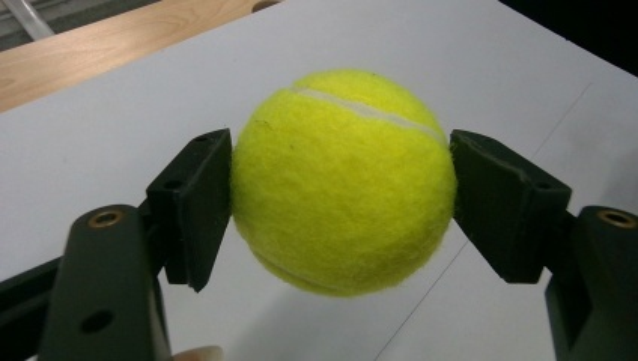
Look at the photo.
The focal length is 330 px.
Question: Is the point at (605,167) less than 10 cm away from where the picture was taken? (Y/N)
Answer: N

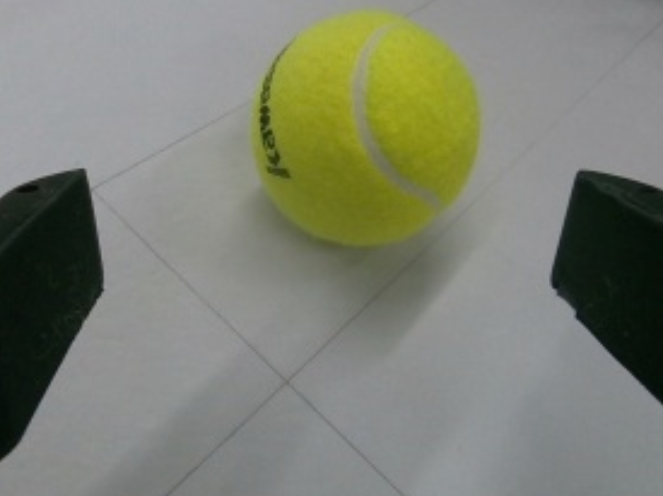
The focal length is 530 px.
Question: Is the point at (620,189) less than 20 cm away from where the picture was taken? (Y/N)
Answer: Y

